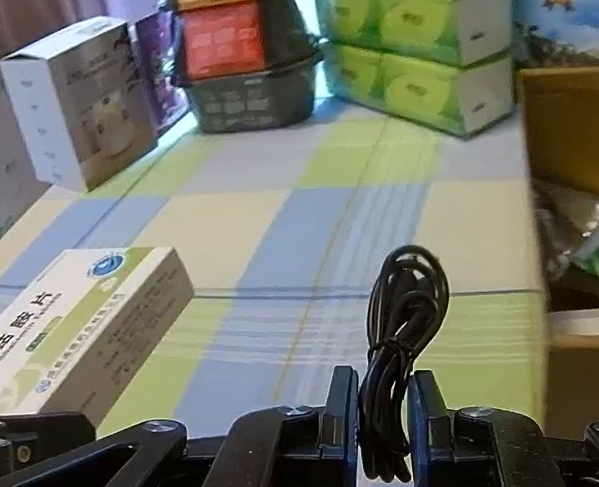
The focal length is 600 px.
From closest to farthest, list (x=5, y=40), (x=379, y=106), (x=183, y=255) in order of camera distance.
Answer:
(x=183, y=255) → (x=379, y=106) → (x=5, y=40)

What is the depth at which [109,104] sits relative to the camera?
2.464 feet

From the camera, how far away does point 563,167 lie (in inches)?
20.33

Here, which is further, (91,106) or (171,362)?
(91,106)

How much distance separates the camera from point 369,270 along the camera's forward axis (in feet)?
1.688

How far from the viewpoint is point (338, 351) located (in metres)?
0.443

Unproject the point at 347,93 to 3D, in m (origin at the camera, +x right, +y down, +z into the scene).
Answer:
(0.063, -0.206, 0.828)

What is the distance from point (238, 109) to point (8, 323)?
593 mm

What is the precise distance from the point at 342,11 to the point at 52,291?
61.8 centimetres

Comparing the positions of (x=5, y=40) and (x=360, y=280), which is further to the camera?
(x=5, y=40)

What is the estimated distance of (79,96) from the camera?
27.98 inches

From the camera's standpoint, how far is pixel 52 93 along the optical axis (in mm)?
688

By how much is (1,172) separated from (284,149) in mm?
960

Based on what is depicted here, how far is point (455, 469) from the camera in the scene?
0.292ft

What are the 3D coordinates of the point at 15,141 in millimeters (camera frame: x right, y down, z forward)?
(-740, -257, 1458)

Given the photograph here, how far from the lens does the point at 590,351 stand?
21.8cm

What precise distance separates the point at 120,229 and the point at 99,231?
0.027 meters
